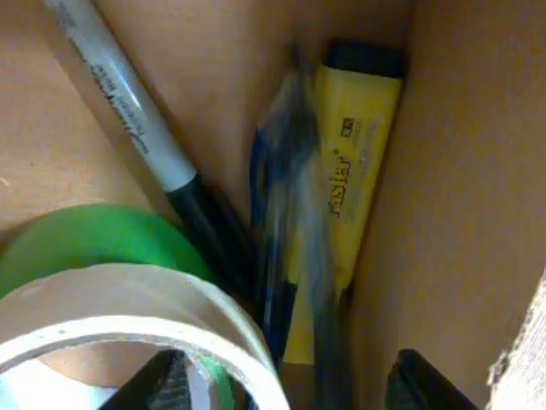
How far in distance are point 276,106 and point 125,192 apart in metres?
0.060

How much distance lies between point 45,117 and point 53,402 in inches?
4.10

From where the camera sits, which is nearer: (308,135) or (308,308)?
(308,135)

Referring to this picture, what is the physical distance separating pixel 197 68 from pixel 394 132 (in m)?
0.065

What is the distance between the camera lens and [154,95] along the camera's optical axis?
0.550ft

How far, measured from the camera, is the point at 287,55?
0.535ft

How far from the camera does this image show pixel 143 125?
6.34 inches

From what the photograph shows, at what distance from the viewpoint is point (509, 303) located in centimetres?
9.1

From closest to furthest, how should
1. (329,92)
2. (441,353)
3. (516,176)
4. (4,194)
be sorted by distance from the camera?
(516,176) < (441,353) < (329,92) < (4,194)

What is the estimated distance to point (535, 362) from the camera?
226 millimetres

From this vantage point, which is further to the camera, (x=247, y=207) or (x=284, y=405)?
(x=247, y=207)

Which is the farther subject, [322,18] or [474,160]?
[322,18]

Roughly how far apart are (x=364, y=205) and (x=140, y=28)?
8.9 centimetres

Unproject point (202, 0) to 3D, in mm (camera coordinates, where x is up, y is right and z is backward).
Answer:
(61, -21, -156)

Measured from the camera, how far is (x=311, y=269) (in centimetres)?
17.6

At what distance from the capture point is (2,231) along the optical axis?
18.3 centimetres

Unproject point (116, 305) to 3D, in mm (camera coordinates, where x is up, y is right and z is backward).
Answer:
(-23, -35, -120)

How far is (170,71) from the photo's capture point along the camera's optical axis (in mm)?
165

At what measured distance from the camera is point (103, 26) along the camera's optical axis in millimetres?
154

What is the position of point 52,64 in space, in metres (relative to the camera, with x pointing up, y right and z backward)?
(0.043, -0.068, -0.162)

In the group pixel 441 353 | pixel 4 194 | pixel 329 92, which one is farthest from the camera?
pixel 4 194

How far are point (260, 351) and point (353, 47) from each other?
0.304 feet

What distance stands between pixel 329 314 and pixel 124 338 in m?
0.083
